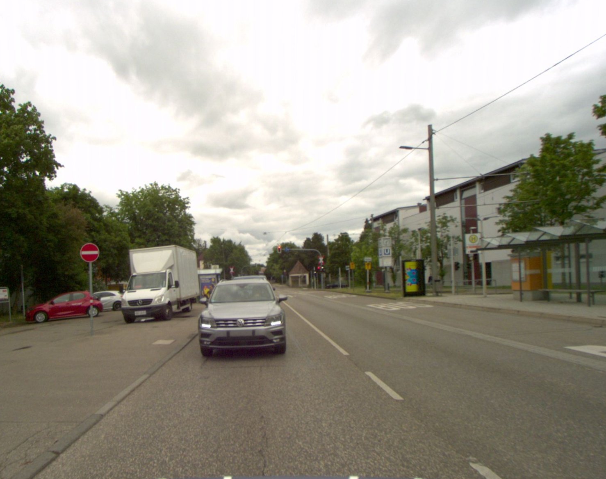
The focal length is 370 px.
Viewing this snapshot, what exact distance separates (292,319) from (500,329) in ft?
23.3

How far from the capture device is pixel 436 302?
20.5 meters

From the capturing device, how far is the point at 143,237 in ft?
172

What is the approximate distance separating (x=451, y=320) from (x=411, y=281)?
1082 centimetres

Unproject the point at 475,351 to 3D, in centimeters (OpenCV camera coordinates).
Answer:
(363, 251, 885)

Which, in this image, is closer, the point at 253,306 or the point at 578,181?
the point at 253,306

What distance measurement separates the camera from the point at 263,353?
714cm

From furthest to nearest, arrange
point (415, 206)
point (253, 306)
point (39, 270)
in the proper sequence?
point (415, 206), point (39, 270), point (253, 306)

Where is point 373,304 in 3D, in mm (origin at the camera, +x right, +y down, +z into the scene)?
(3935, 3975, 23308)

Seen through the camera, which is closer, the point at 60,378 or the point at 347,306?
the point at 60,378

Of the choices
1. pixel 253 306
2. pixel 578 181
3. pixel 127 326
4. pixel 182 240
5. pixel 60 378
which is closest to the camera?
pixel 60 378

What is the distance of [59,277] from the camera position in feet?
72.6

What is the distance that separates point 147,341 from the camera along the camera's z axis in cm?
1010

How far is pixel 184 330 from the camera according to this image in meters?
12.2

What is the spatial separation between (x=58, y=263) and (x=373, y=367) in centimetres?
2148

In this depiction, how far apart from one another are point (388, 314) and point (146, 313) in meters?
10.6

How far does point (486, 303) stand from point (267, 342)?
14.0 metres

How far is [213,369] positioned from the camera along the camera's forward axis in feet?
22.5

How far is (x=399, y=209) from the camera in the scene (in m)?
57.1

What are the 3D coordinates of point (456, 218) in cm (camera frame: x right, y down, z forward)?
(1541, -184, 4412)

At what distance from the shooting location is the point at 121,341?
397 inches

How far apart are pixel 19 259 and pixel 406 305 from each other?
2225 cm

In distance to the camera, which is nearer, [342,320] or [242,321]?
[242,321]
